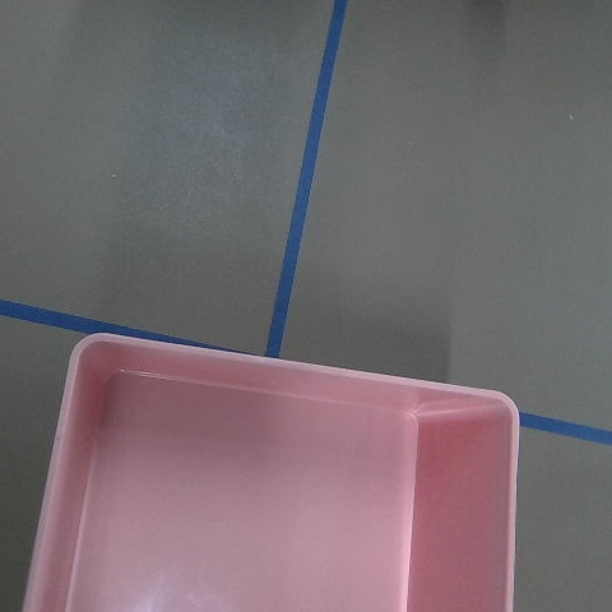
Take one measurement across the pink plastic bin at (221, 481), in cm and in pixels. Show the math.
True span ≈ 24.6 cm
Edges: (49, 472), (514, 489)
Apparent span = √((514 − 49)² + (489 − 472)²) = 465 px
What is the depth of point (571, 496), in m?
0.432
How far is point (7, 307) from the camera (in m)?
0.395
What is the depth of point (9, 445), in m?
0.379
